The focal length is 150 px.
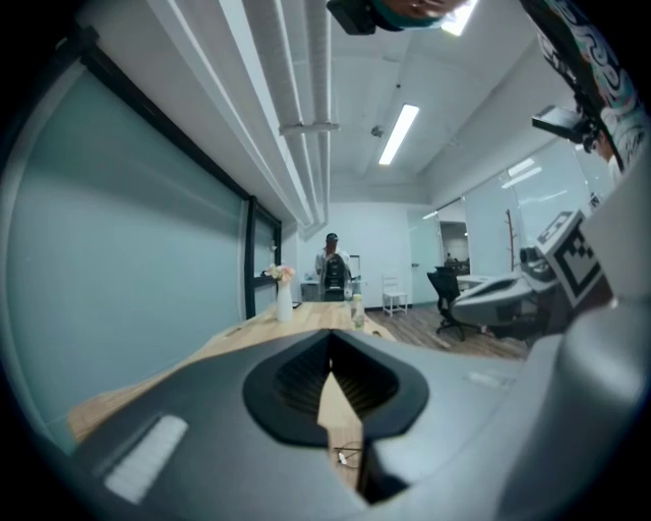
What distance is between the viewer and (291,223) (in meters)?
2.369

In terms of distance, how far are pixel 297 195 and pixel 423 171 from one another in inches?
142.97

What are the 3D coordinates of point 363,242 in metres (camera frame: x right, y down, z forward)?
(0.784, -0.289, 3.361)

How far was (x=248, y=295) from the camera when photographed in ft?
4.435

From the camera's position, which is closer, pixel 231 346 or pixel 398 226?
pixel 231 346

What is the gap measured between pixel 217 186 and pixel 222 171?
12.6 cm

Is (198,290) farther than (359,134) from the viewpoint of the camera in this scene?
No

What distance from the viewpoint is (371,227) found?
133.77 inches

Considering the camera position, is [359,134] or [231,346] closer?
[231,346]

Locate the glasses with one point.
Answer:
(348, 456)

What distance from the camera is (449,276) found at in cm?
165.4

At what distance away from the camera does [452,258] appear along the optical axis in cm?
325.6

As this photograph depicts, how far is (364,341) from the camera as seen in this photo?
81 mm

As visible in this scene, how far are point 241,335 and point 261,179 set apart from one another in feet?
3.845

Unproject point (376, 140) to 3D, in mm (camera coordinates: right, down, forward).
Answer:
(923, -2193, 2465)

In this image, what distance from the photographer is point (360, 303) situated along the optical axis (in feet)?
2.295

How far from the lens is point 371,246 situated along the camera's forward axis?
132.03 inches

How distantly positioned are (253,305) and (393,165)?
4021mm
